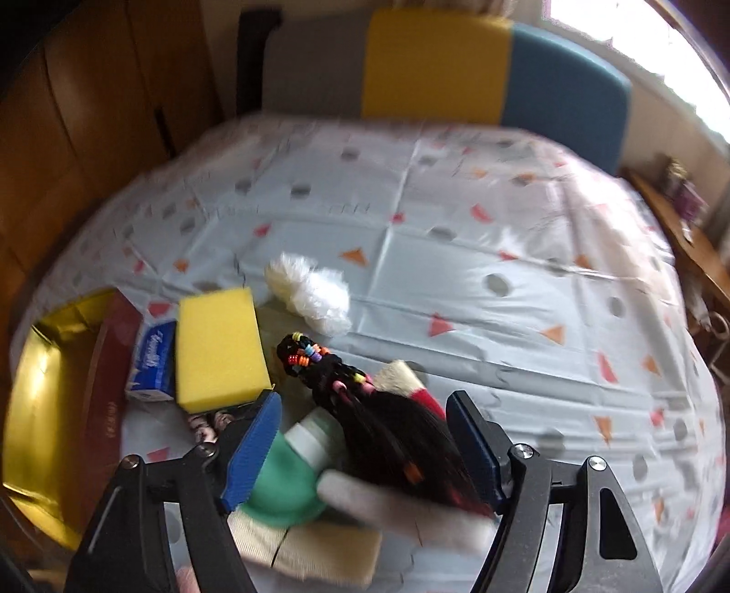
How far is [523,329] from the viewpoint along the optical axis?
9.51 inches

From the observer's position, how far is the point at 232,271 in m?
0.283

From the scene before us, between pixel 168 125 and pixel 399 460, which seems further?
pixel 168 125

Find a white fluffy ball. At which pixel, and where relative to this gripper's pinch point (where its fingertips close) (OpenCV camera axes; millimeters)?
[315, 292], offset (-38, -56, 84)

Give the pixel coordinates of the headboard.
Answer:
(456, 69)

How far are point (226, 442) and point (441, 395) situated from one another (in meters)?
0.176

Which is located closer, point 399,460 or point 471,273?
point 399,460

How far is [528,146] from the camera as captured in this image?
41.6 cm

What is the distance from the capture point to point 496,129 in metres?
0.489

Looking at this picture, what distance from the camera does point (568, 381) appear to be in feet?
0.690

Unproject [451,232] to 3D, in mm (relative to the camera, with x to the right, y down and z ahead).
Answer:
(108, -104, 318)

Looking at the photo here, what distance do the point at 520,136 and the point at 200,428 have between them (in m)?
0.729

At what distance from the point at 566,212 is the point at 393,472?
41.1 cm

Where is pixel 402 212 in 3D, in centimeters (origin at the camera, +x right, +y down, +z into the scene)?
(5.1, -13.8, 34.7)

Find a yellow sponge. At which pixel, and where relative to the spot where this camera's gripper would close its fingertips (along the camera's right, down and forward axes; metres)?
(219, 347), offset (-0.109, -0.015, 0.062)

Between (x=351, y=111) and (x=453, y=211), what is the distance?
0.571 m

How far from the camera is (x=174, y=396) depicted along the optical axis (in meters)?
0.196

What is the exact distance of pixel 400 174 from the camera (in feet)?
1.324

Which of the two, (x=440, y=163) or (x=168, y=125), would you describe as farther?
(x=168, y=125)

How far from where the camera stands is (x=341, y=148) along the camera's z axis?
0.424 metres
